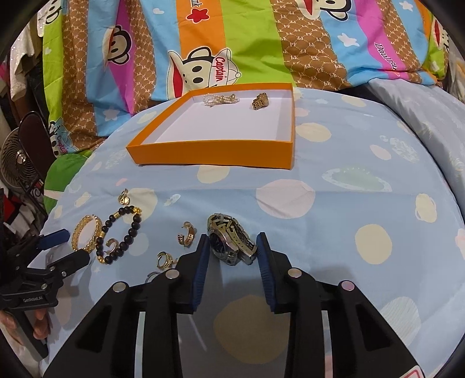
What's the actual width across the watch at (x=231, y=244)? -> ~2.7 cm
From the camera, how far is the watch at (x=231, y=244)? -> ~11.5 cm
